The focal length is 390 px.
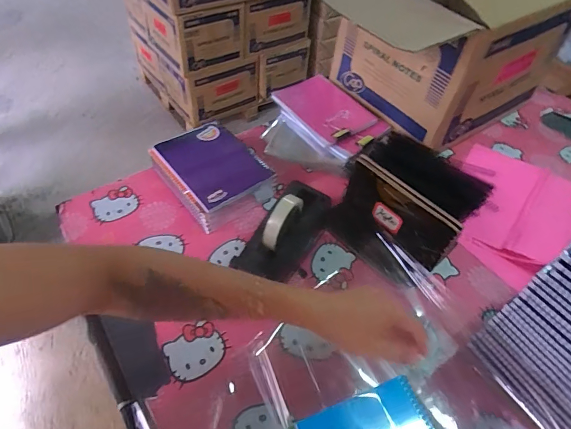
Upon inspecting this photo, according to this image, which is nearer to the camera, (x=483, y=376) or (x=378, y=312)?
(x=378, y=312)

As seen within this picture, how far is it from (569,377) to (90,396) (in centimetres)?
140.4

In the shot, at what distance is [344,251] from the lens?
69.3 centimetres

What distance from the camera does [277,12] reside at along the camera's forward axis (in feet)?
6.536

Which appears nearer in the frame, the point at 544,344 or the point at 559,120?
the point at 544,344

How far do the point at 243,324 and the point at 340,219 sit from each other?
0.284m

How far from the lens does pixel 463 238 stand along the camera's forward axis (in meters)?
0.721

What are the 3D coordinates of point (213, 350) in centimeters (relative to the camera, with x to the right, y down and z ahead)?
(-10.2, 19.0, 56.0)

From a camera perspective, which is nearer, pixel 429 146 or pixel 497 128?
pixel 429 146

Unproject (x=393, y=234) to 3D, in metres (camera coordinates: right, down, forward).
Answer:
(0.187, 0.032, 0.687)

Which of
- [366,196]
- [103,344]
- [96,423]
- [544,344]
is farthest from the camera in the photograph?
[96,423]

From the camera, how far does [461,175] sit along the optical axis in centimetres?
82.6

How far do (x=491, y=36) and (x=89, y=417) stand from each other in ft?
5.165

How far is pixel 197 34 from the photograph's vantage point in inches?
70.24

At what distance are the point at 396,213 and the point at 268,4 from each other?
1731 millimetres

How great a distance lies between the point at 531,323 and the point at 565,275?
3.87 inches

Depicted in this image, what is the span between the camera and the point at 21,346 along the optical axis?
1.389 meters

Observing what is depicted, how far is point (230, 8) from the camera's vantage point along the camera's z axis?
182.0 cm

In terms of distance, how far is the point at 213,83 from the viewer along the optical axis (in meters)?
2.036

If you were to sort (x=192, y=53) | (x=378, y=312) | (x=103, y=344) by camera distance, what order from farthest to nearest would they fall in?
(x=192, y=53) → (x=103, y=344) → (x=378, y=312)

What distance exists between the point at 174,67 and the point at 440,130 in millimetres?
1513

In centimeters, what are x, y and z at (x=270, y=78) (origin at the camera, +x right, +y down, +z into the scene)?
(-8.8, -80.9, 224.2)

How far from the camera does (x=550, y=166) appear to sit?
2.937 ft
